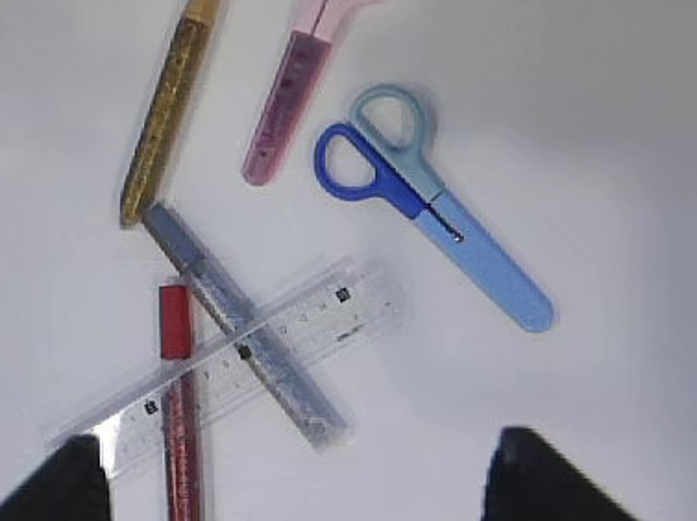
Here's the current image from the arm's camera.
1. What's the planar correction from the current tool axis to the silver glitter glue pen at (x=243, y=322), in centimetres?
1.7 cm to the left, 11.2 cm down.
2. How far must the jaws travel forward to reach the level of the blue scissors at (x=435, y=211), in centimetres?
~25.0 cm.
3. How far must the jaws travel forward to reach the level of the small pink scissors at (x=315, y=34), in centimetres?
~30.4 cm.
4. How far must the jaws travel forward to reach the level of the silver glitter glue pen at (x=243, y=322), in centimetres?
~25.0 cm.
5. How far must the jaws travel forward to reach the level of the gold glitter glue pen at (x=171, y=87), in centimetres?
~30.3 cm.
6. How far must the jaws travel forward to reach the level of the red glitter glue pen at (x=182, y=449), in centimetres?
~23.1 cm.
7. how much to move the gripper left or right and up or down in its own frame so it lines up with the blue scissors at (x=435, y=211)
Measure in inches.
2.5 in to the right, 2.4 in down.
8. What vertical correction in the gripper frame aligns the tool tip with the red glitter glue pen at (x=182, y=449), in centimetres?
16.5 cm down.
